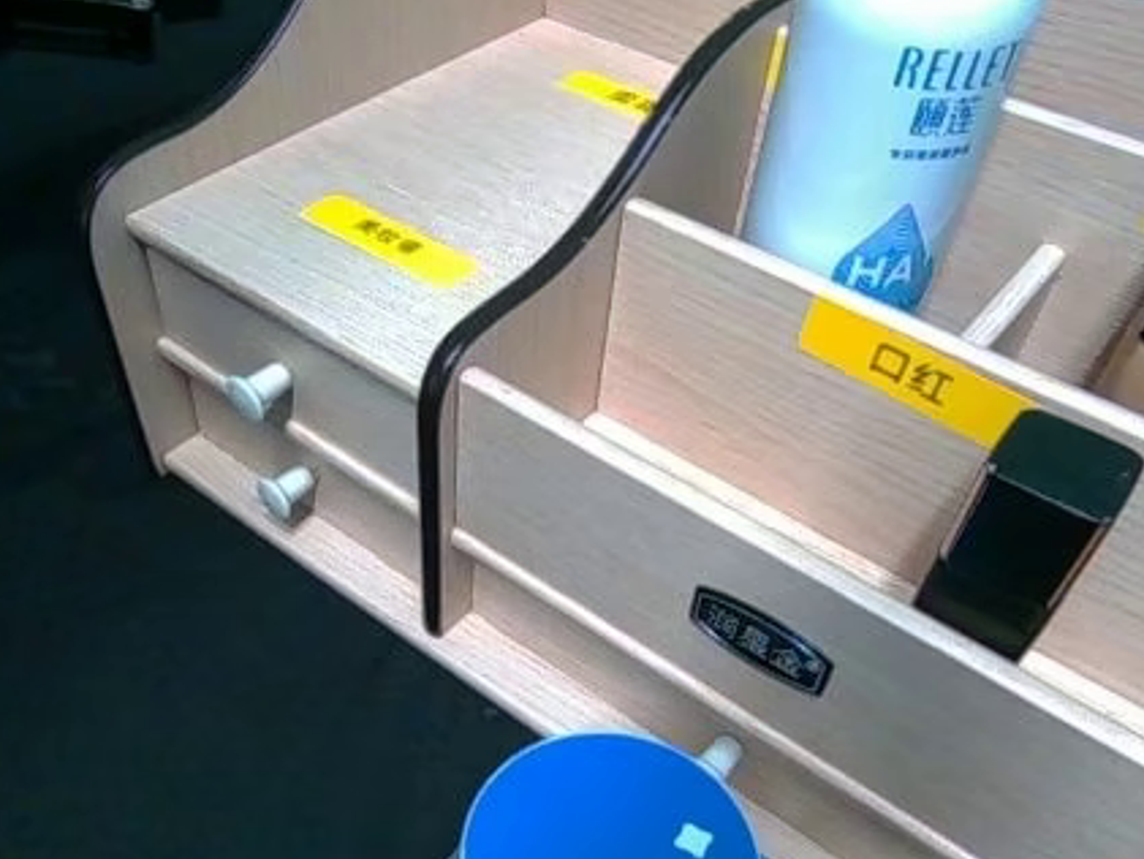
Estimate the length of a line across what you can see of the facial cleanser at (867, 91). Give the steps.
True size ≈ 4.2 cm
Endpoints: (786, 64), (992, 133)
Apparent size = √((992 − 786)² + (133 − 64)²) = 217 px
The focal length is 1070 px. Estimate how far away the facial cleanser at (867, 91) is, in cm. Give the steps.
Depth = focal length × true size / apparent size = 1070 × 4.2 / 217 = 20.7 cm
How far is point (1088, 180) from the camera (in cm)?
22.7
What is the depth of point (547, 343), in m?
0.243
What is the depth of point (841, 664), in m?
0.195
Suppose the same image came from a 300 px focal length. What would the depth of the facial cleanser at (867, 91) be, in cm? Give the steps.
Depth = focal length × true size / apparent size = 300 × 4.2 / 217 = 5.8 cm
